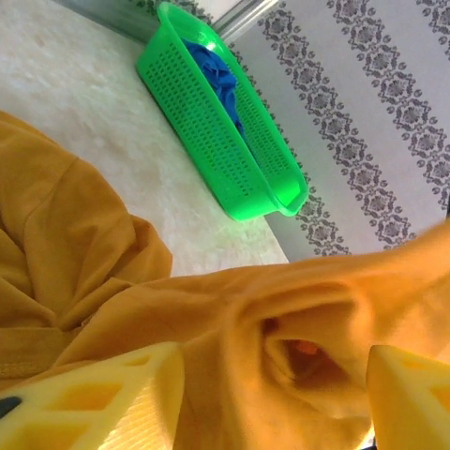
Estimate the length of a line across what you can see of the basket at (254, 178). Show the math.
Real span ~ 31.1 cm
Edges: (161, 24), (276, 210)
Apparent span = sqrt((276 - 161)**2 + (210 - 24)**2) = 219 px
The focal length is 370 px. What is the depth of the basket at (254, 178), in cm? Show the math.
Distance from the camera = focal length * real span / apparent span = 370 * 31.1 / 219 = 52.5 cm
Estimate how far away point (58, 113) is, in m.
0.382
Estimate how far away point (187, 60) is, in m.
0.512
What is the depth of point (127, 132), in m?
0.474
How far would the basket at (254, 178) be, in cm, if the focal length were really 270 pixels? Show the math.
Distance from the camera = focal length * real span / apparent span = 270 * 31.1 / 219 = 38.3 cm
